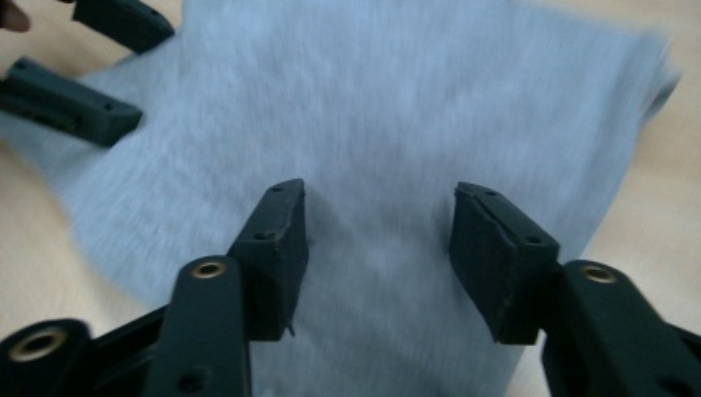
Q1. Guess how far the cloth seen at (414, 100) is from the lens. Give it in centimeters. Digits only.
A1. 14.6

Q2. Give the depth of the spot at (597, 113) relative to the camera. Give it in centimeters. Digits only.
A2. 13.9

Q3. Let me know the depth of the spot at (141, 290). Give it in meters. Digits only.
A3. 0.115

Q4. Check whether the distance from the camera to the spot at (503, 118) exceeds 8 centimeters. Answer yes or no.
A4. yes

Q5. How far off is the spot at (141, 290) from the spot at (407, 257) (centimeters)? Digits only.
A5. 8.6

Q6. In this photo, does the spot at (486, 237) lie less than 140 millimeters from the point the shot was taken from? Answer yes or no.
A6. yes

